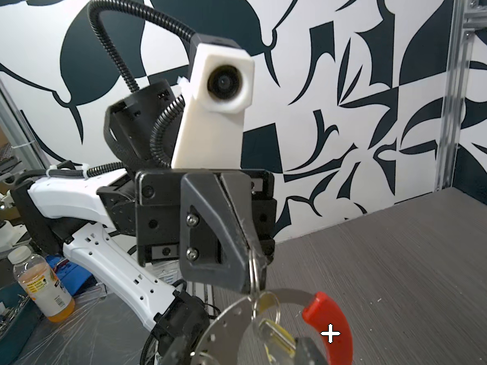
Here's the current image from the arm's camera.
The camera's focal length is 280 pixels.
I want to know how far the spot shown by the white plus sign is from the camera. 128 mm.
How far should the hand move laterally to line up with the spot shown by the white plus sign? Right 41 mm.
